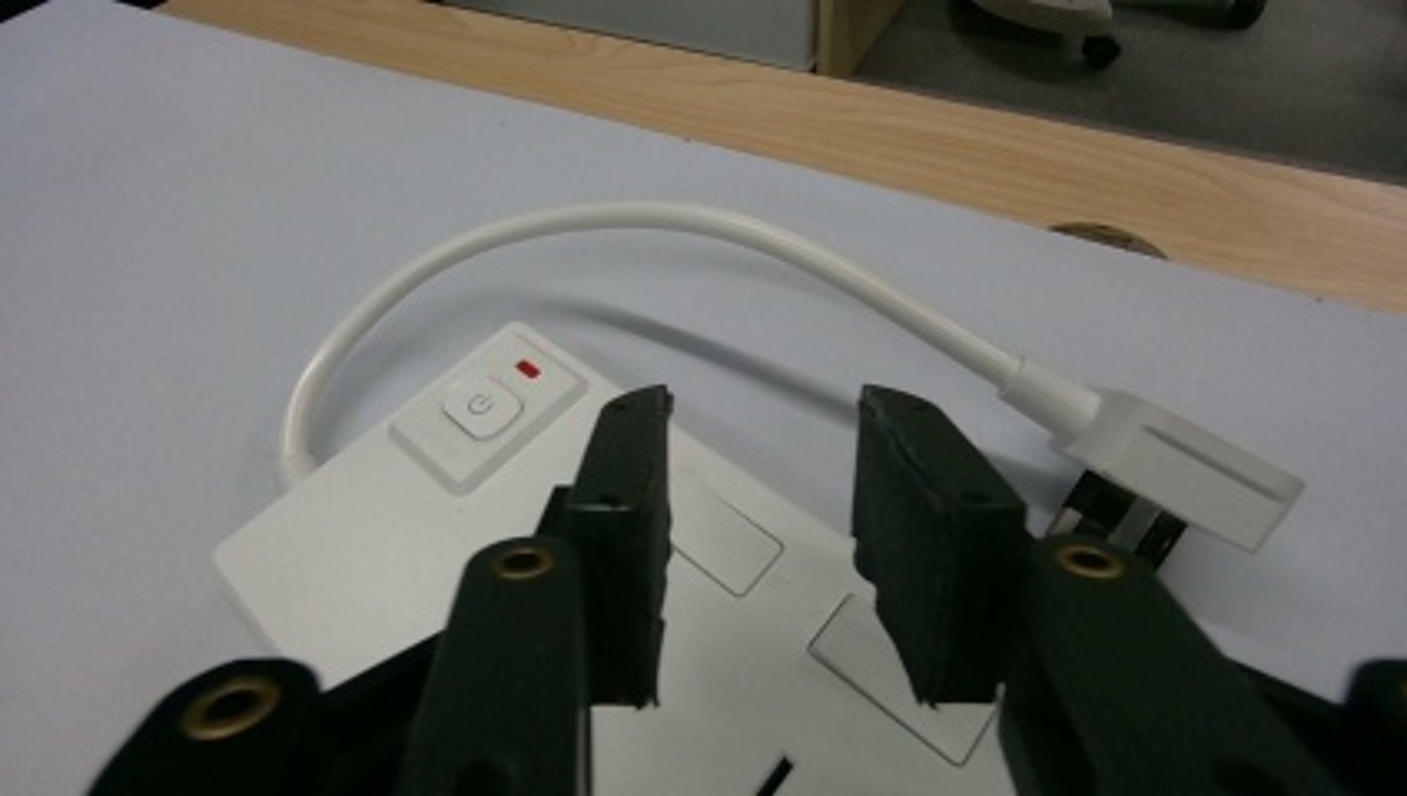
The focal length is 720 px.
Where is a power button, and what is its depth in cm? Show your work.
Position in the image: (482, 402)
Edge pixels: (461, 423), (499, 386)
Size in pixels = √((499 − 461)² + (423 − 386)²) = 53 px
Physical size ≈ 1.2 cm
Depth = focal length × physical size ÷ size in pixels = 720 × 1.2 ÷ 53 = 16.3 cm
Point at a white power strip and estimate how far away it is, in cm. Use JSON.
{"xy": [784, 688], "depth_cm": 12.0}
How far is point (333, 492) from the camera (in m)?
0.152
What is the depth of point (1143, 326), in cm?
19.7
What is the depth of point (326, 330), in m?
0.220
